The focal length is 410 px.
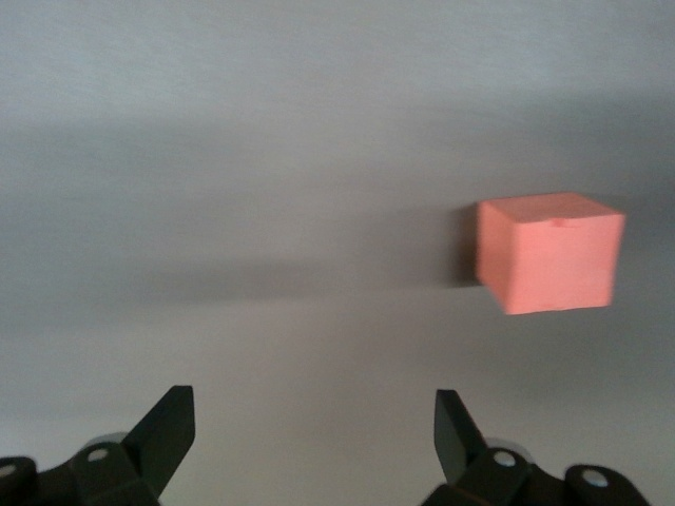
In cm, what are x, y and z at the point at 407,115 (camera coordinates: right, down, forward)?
(4.3, -9.1, 26.1)

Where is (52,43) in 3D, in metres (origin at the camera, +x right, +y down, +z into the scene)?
(-0.176, -0.131, 0.248)

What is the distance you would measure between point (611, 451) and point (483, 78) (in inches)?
13.51

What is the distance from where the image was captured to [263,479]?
0.385 m

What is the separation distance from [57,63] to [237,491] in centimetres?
38.1

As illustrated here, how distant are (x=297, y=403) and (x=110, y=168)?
9.18 inches

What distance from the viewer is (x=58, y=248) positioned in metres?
0.299

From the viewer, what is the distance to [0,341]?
1.082 ft

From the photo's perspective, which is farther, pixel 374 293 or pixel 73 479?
pixel 374 293

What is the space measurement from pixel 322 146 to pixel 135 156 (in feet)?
0.413

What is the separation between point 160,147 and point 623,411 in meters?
0.424

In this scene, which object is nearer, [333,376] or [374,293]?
[374,293]

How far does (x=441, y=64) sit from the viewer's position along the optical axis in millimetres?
250

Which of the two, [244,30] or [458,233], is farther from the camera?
[458,233]

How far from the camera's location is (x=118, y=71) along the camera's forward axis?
0.253m

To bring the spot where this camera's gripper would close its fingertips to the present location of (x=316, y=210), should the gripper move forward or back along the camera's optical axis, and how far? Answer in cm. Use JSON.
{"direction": "forward", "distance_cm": 12.1}

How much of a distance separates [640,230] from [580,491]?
0.262 metres

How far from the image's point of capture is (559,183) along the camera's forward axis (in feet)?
0.905

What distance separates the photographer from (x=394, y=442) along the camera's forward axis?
14.35 inches

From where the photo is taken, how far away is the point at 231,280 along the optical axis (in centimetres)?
30.7

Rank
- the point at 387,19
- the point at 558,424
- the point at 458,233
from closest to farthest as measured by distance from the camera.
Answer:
1. the point at 387,19
2. the point at 458,233
3. the point at 558,424

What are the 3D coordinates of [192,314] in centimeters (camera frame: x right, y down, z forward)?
(-11.6, 4.5, 31.8)

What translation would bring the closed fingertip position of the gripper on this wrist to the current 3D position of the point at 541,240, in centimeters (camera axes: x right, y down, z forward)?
(12.4, -7.2, 6.7)

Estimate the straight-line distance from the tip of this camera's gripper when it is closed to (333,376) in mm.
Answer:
178

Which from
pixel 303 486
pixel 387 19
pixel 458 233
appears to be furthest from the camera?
pixel 303 486

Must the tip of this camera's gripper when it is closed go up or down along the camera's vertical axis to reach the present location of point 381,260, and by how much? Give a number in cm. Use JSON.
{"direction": "up", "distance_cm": 6.0}

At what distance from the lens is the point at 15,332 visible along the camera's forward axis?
1.071ft
